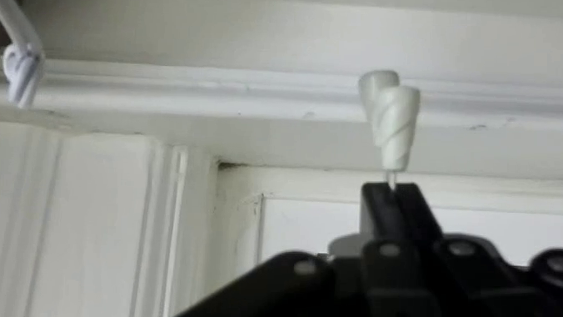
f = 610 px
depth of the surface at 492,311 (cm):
10.0
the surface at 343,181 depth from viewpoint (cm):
35.3
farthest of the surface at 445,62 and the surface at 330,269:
surface at 445,62
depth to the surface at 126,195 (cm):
29.4
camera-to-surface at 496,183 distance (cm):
35.7
